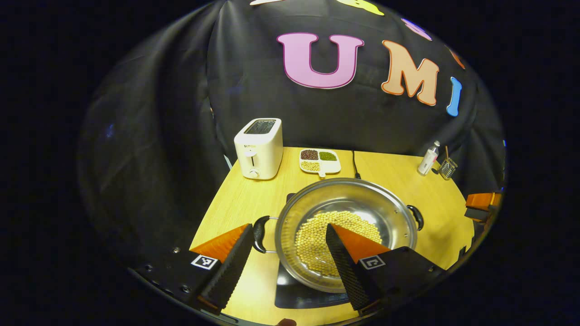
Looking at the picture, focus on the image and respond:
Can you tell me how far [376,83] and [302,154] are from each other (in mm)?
465

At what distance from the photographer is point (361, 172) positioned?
0.503 m

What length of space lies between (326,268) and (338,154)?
0.510m

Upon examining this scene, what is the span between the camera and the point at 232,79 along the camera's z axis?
1.544 feet

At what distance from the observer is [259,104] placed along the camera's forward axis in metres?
0.547

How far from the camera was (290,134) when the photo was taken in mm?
631

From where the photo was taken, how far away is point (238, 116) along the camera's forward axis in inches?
23.13

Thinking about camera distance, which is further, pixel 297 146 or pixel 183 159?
pixel 297 146

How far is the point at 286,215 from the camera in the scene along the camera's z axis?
23.6 centimetres

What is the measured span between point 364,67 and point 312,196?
560 mm

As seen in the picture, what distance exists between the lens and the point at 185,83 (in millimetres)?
350

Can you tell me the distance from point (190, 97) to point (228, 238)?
595mm

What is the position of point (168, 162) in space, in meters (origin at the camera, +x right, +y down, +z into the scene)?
(-0.405, -0.013, 0.355)

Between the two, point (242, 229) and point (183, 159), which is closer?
point (242, 229)

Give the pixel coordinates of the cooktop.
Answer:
(312, 294)

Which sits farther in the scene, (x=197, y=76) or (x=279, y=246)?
(x=197, y=76)

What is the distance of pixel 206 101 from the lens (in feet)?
1.704

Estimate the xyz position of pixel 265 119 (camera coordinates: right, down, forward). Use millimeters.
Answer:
(-102, -217, 561)
